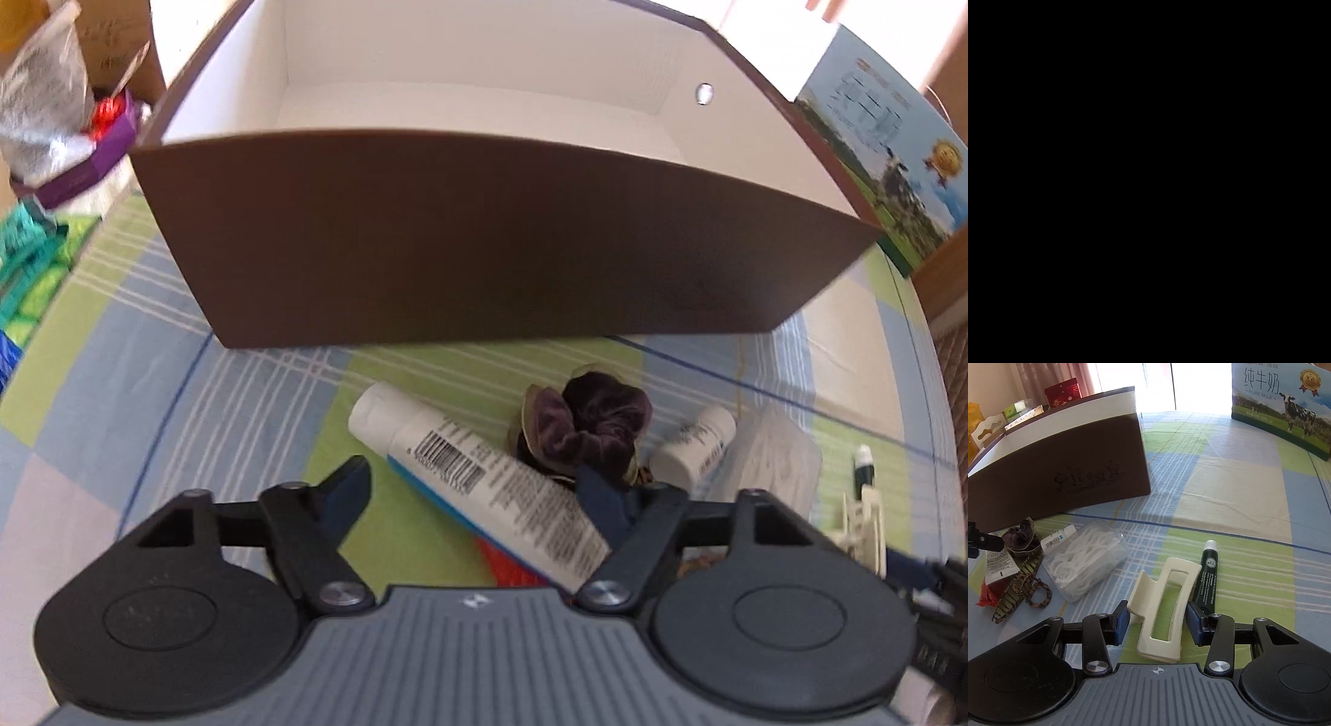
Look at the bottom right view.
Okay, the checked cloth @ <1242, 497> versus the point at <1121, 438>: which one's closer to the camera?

the point at <1121, 438>

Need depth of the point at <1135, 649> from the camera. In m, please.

0.160 meters

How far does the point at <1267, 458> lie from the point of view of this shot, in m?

0.314 meters

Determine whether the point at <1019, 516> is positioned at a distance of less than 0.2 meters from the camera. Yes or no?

no

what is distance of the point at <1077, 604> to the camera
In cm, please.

19.9 centimeters

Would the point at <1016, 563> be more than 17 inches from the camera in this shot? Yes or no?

no

